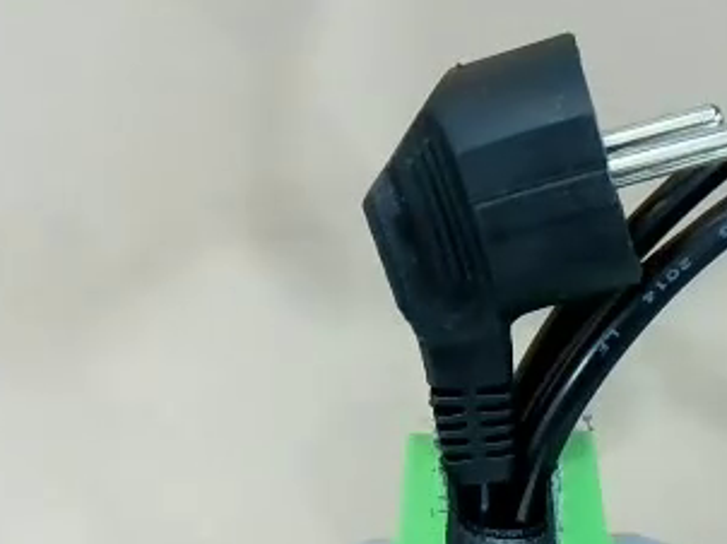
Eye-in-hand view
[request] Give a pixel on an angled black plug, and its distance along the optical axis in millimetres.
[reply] (501, 208), 112 mm
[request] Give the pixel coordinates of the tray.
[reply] not in frame
